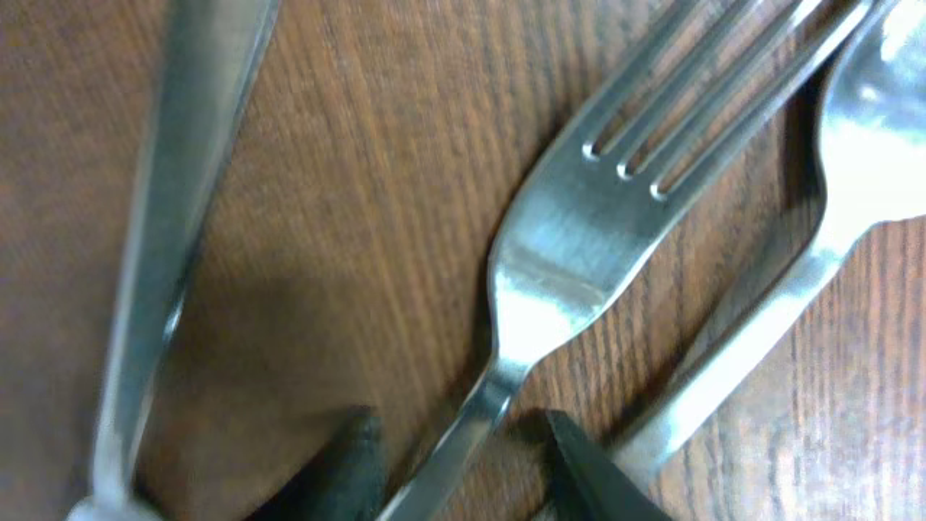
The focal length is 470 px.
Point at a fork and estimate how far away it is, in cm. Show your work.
Location: (596, 210)
Endpoints: (528, 178), (637, 271)
Size in pixels = sqrt((637 - 528)^2 + (271 - 178)^2) = 143 px
Actual size ≈ 2.7 cm
Distance from the camera = focal length * actual size / size in pixels = 470 * 2.7 / 143 = 8.9 cm
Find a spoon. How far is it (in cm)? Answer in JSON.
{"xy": [873, 103], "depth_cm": 7.7}
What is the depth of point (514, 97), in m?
0.08
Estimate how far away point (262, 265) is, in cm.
8.9
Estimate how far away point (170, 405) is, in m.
0.10
